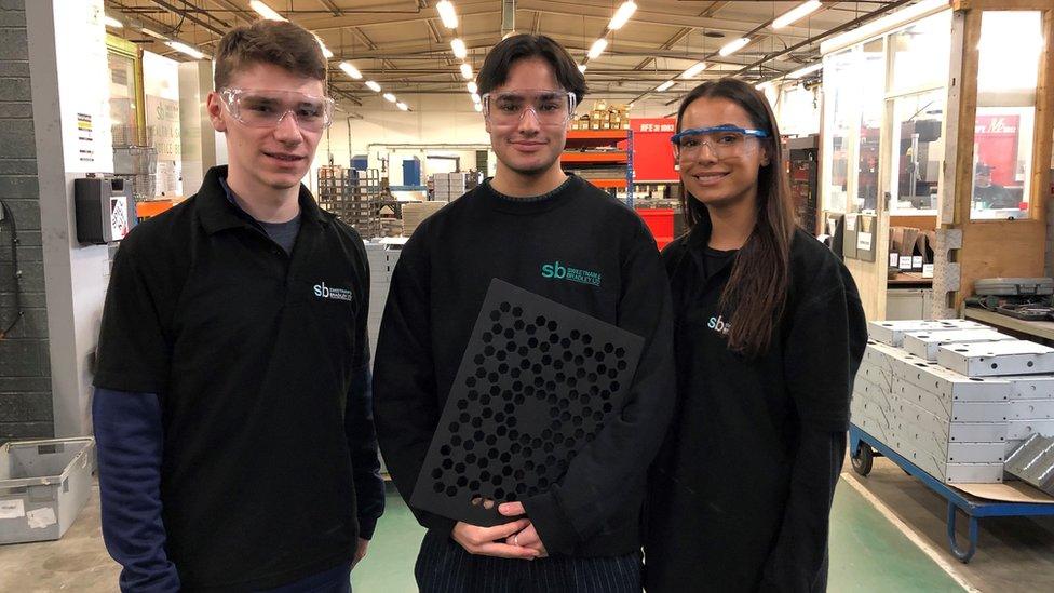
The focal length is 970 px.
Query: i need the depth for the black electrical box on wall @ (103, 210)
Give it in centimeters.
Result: Looks like 331.0cm.
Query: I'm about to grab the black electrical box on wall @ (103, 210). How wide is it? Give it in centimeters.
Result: 20.1cm or so.
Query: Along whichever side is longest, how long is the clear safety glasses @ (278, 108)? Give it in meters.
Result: I'd put the clear safety glasses @ (278, 108) at 0.162m.
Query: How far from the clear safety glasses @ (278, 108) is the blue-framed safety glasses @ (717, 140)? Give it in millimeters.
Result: roughly 714mm
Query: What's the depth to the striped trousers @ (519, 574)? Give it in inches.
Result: The depth is 57.2in.
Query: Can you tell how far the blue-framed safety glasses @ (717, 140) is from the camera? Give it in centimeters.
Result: It's 161.8cm away.
